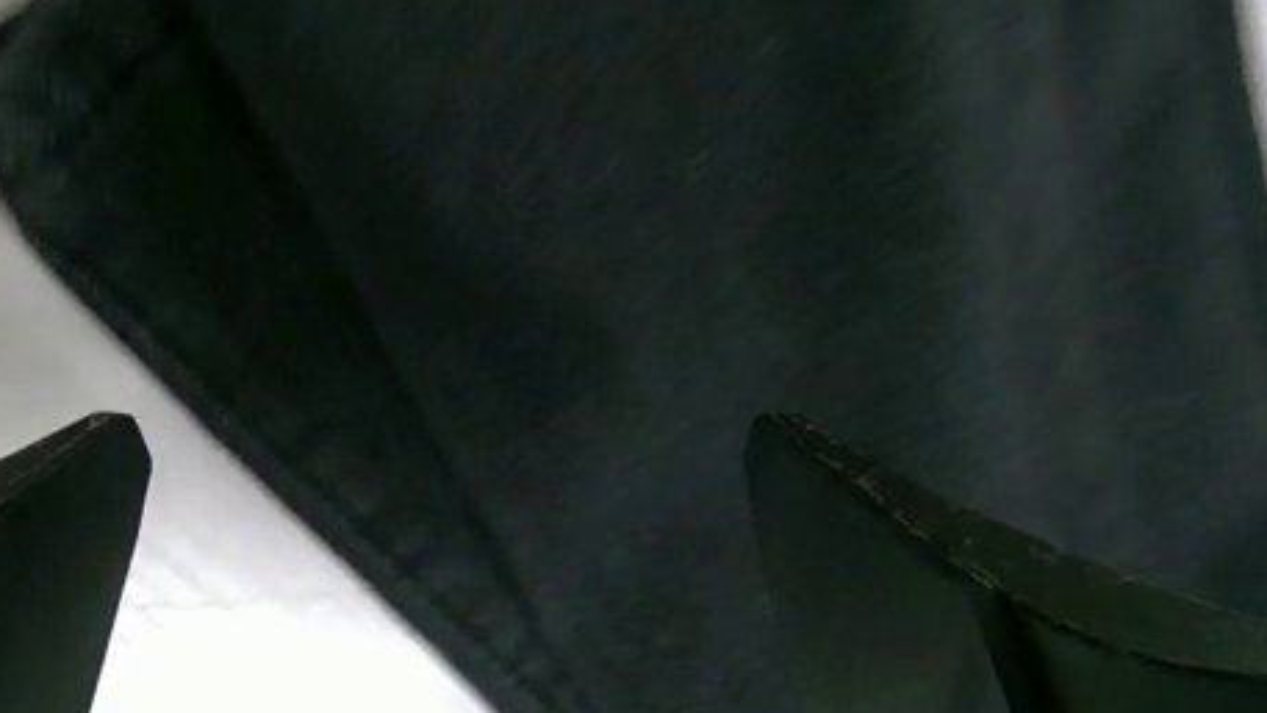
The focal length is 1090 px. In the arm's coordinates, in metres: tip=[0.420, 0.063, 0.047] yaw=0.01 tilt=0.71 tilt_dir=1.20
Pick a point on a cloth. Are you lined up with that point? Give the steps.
Cloth: at (605, 48)
Where the gripper would land, going straight down: (389, 372)
Offset right in the image ≈ 0.036 m
Offset up in the image ≈ 0.051 m
Image right, in the arm's axes = (cos(yaw), sin(yaw)) = (cos(0.01), sin(0.01)) = (1.000, 0.010)
Image up, in the arm's axes = (-sin(yaw), cos(yaw)) = (-0.010, 1.000)
Move = offset right × image right + offset up × image up = 0.036 × (1.000, 0.010) + 0.051 × (-0.010, 1.000) = (0.035, 0.051) m
Target = tip + move = (0.420, 0.063) + (0.035, 0.051) = (0.455, 0.114) m
Distance to move = √(0.035² + 0.051²) = 0.062 m
Lined up (within 0.02 m)? 0.062 ≥ 0.02, so no
